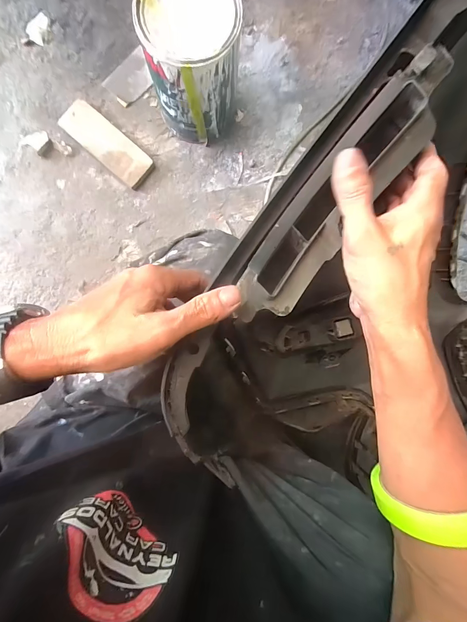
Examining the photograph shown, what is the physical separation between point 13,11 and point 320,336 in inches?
36.06

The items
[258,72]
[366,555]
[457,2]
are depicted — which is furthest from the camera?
[258,72]

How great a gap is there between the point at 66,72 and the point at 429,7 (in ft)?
2.412

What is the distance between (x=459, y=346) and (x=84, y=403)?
2.202 feet

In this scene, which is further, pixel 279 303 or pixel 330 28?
pixel 330 28

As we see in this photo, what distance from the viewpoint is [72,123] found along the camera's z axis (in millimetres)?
622

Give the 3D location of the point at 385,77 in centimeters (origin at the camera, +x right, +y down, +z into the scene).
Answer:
(11.4, -17.5, 22.0)

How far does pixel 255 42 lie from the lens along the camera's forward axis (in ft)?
2.108

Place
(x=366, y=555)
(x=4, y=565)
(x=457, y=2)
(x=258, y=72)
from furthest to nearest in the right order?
(x=258, y=72), (x=366, y=555), (x=457, y=2), (x=4, y=565)

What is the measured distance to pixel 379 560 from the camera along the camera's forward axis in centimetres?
29.3

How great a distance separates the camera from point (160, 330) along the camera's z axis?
187 millimetres

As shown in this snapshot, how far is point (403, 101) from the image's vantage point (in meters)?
0.223

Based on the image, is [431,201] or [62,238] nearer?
[431,201]

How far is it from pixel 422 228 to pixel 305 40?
69.9cm

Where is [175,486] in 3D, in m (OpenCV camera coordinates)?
(-0.055, 0.165, 0.276)

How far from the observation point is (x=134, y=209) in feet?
2.139

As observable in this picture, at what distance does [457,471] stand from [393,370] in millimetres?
88

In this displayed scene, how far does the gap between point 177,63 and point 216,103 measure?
0.353ft

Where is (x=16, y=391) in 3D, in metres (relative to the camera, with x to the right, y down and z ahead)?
(-0.130, 0.048, 0.175)

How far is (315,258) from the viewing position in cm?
24.7

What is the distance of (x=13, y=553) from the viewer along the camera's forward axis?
0.152 meters

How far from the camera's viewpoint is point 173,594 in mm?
173

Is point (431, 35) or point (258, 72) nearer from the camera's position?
point (431, 35)
